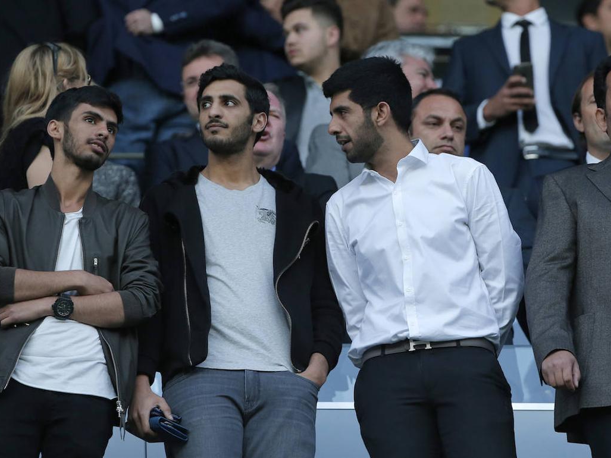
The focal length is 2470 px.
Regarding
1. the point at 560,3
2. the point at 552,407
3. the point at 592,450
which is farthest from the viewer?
the point at 560,3

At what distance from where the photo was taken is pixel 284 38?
48.5ft

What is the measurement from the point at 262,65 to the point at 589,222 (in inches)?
286

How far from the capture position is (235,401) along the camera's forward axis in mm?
7733

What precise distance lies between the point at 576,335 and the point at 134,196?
157 inches

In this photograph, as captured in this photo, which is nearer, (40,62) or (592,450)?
(592,450)

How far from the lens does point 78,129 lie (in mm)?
8359

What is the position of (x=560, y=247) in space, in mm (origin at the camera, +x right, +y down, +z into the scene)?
(797, 59, 7735)

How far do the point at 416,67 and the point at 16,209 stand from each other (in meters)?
5.74

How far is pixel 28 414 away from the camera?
7.35 m

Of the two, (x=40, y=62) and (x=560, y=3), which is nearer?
(x=40, y=62)

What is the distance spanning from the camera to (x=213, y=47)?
12638 millimetres

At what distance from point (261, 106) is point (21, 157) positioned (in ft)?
2.98

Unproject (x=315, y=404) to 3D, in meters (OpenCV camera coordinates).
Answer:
(0.03, 0.57, 8.05)

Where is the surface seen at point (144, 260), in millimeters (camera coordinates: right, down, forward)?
(-518, 103, 7986)

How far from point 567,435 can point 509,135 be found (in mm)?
5500

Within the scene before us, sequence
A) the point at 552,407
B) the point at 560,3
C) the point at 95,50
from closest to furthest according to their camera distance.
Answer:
1. the point at 552,407
2. the point at 95,50
3. the point at 560,3

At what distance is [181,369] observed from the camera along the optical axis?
26.0ft

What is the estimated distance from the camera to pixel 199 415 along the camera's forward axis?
7.61 metres

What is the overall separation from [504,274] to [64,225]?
1432 mm

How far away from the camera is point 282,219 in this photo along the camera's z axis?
8376mm

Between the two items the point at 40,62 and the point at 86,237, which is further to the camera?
the point at 40,62

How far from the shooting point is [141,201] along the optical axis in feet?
28.4
